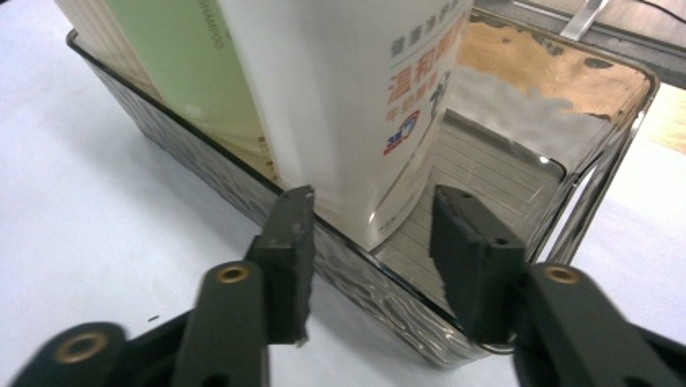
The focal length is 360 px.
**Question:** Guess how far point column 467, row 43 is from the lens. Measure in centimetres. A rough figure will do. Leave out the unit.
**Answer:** 21

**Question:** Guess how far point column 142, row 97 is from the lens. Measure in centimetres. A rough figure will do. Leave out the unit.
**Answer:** 17

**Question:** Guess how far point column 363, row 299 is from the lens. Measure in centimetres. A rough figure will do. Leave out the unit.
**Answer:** 17

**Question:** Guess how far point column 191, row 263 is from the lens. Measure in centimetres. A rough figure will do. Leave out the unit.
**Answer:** 20

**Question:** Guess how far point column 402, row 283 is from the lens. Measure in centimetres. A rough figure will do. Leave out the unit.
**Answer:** 11

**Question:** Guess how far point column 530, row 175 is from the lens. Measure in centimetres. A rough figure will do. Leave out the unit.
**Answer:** 22

